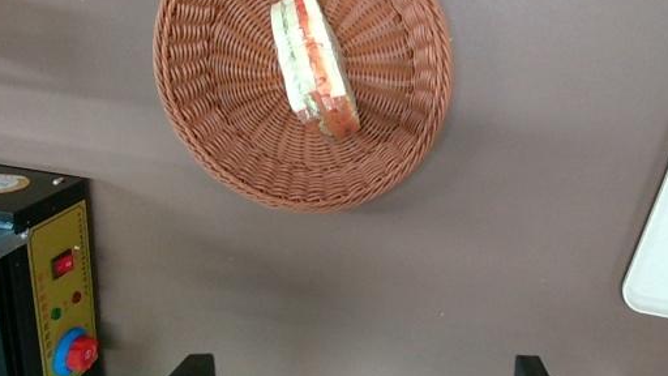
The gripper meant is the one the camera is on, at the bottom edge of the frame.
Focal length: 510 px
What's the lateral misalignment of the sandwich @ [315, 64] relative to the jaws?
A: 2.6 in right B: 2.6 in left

B

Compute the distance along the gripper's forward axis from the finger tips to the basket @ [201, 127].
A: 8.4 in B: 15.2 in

B

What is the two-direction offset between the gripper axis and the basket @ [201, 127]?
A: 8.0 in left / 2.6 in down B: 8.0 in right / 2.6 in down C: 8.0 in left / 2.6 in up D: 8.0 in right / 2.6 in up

C

